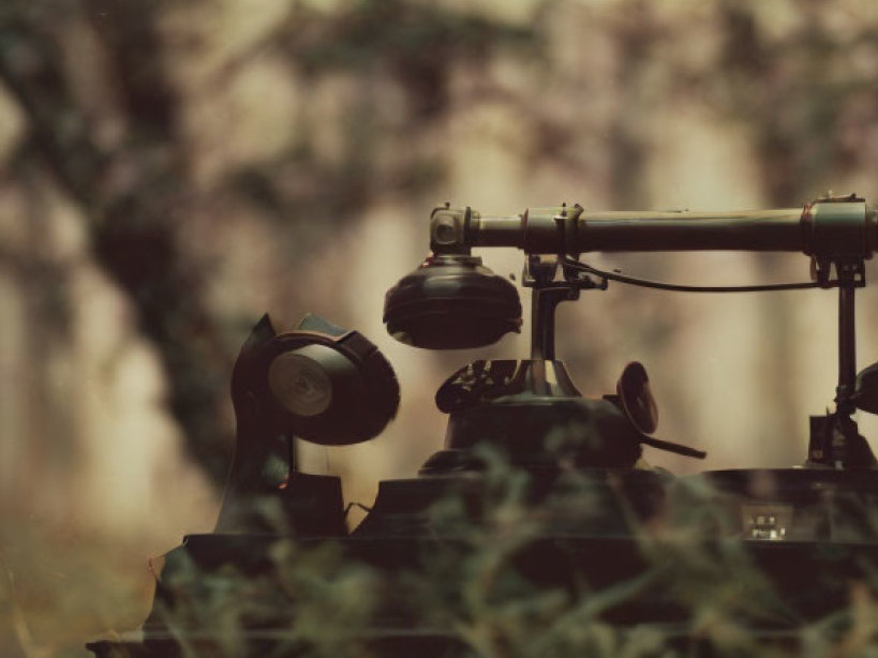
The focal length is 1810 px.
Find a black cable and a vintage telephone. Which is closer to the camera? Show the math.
Black cable: pixel (687, 286), depth ≈ 72.8 cm
Vintage telephone: pixel (608, 428), depth ≈ 63.2 cm
Compare the depths: 63.2 < 72.8
Closer to the camera: vintage telephone
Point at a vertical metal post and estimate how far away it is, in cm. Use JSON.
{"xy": [846, 340], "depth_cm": 66.1}
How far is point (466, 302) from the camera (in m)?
0.676
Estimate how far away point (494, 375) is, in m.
0.666
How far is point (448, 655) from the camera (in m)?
0.555
